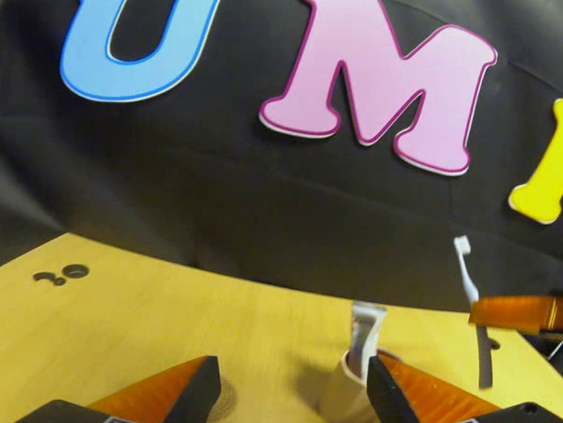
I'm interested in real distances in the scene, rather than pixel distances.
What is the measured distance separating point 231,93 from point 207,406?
439mm

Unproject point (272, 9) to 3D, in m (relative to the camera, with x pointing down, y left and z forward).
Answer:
(-0.356, 0.020, 0.362)

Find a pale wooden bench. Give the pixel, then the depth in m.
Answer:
[76,336], 0.306 m

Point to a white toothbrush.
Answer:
[472,291]

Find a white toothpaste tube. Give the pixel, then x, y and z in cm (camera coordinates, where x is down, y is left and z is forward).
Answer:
(366, 334), at (14.3, -8.7, 27.5)

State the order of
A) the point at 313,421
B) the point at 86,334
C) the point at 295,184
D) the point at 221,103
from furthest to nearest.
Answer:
the point at 295,184 > the point at 221,103 > the point at 86,334 > the point at 313,421

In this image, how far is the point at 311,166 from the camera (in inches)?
18.33

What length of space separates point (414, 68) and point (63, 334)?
686 millimetres

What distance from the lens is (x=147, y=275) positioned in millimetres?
527

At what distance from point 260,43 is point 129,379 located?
546 mm

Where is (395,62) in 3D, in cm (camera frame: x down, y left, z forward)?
(-26.6, -17.2, 38.6)

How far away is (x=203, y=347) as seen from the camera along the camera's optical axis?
0.370 metres

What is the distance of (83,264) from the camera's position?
19.41 inches

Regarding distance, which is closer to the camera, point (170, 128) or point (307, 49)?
point (307, 49)

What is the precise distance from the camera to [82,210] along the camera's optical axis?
547 mm

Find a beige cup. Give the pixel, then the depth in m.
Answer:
(348, 397), 0.250 m

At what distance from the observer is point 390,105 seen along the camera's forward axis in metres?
0.414

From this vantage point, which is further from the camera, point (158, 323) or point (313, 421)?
point (158, 323)

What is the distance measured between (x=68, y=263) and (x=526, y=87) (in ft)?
3.190

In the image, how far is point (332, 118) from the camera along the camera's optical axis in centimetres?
42.5

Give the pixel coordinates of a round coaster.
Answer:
[223, 401]

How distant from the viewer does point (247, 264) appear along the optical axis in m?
0.572
